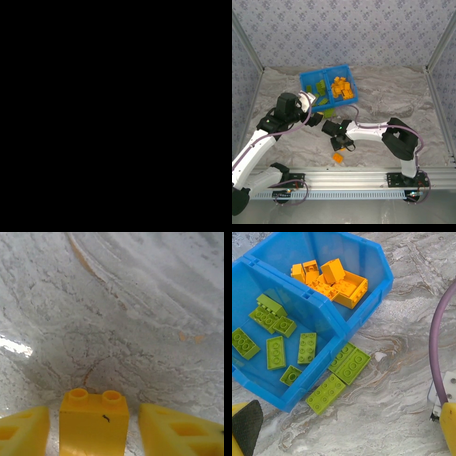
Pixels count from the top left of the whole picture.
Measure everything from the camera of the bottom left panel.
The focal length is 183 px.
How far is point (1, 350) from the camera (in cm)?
9.0
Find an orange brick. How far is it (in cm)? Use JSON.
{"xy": [93, 425], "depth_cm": 8.3}
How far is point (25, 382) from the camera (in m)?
0.10
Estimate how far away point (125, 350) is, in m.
0.09
